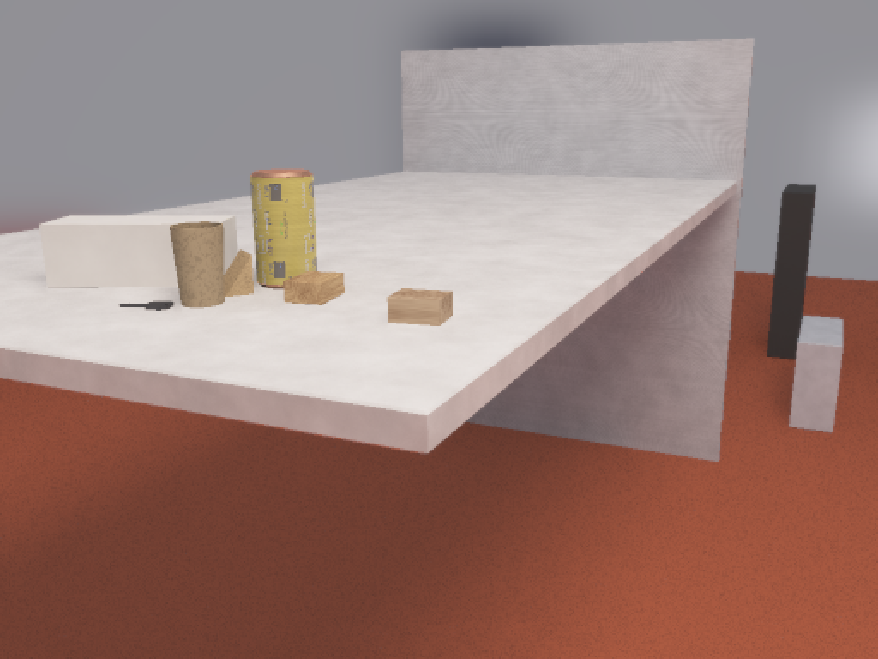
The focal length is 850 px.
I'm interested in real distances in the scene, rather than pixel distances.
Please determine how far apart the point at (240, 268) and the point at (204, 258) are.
67 mm

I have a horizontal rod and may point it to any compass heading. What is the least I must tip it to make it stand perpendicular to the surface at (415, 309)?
0°

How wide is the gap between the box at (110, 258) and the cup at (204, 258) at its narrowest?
54 mm

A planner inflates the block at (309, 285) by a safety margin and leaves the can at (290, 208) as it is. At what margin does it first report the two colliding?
18 mm

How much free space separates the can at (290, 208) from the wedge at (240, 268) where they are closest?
15 mm

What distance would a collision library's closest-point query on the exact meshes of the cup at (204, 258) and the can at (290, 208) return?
58 mm

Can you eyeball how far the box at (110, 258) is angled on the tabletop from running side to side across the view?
1°

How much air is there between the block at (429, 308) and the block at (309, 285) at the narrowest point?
86 mm

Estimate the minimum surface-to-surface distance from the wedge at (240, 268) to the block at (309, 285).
49 mm

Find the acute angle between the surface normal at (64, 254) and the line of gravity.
90°

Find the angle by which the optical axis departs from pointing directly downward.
75°

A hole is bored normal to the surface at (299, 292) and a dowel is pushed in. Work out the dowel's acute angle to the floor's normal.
89°

